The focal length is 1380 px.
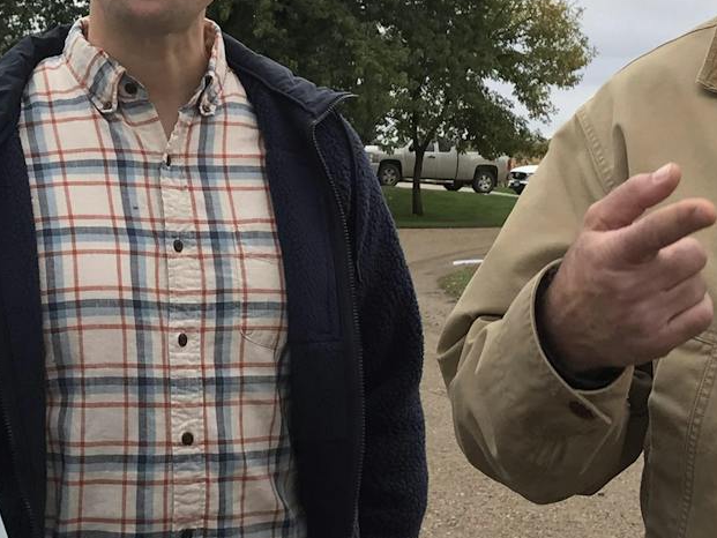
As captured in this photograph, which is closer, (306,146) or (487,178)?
(306,146)

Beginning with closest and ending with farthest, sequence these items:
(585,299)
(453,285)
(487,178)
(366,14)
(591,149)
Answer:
(585,299)
(591,149)
(453,285)
(366,14)
(487,178)

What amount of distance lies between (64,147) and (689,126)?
3.88 feet

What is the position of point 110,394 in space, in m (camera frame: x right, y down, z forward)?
(-0.46, 0.23, 2.55)

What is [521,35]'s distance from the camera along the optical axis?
109 feet

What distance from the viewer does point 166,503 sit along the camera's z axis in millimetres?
2561

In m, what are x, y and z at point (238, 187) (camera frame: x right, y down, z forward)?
(-0.24, -0.16, 2.76)

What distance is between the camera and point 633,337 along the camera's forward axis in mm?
2135

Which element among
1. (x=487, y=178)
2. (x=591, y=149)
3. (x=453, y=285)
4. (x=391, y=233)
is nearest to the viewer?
(x=591, y=149)

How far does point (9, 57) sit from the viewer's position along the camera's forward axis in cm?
280

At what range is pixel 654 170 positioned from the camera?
8.01ft

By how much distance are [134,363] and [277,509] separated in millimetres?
400

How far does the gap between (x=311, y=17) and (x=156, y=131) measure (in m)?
21.0

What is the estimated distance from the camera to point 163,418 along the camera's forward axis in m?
2.57

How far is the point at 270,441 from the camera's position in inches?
106

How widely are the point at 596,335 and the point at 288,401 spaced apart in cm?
76

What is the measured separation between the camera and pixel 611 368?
234cm

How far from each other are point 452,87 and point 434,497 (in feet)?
63.4

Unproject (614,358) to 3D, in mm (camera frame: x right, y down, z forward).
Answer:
(395, 136, 2204)

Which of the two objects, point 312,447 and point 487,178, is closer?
point 312,447

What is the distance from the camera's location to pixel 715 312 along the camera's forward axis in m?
2.36

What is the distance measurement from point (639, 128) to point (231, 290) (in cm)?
81

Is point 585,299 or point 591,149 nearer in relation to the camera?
point 585,299
